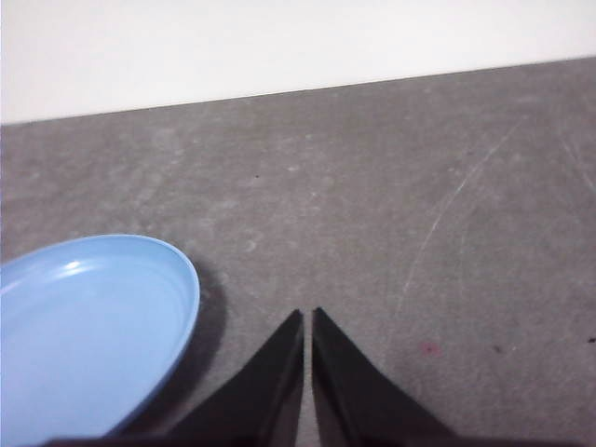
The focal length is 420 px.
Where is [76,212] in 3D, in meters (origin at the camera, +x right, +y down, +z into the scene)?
(-0.237, -0.010, 0.438)

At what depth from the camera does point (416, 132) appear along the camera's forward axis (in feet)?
1.647

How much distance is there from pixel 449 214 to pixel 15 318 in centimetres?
34.3

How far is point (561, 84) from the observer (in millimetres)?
574

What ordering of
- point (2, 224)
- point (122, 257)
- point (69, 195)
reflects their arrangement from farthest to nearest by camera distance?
point (69, 195)
point (2, 224)
point (122, 257)

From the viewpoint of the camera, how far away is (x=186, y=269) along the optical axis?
30.0 cm

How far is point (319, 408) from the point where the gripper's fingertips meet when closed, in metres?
0.024

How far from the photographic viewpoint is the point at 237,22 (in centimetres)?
63.3

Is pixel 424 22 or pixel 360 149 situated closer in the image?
pixel 360 149

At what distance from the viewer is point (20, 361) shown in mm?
272

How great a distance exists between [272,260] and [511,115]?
14.23 inches

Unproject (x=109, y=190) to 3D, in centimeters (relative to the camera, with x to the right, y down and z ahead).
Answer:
(-22.0, -3.6, 47.3)

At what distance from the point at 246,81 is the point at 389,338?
1.771 ft

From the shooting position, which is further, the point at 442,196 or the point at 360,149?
the point at 360,149

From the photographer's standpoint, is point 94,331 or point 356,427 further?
point 94,331

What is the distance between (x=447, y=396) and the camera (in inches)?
8.74

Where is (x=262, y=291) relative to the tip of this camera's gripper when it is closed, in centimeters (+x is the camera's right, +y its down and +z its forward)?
(-3.2, 2.1, 18.2)

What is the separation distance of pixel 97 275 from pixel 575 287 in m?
0.344

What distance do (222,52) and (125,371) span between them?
53.5cm

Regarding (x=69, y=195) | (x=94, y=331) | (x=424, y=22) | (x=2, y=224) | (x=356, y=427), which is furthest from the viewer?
(x=424, y=22)

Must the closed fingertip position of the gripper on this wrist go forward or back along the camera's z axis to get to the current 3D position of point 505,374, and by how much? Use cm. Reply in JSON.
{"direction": "forward", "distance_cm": 10.5}

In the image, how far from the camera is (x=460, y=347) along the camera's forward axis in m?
0.246

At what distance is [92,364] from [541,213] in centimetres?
34.7

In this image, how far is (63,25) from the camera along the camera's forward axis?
63.7 centimetres

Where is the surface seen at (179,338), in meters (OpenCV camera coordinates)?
(-0.079, 0.073, 0.265)

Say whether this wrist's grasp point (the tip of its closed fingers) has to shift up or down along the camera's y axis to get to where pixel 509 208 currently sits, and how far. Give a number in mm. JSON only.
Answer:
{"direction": "up", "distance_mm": 41}

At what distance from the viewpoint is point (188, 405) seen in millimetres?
235
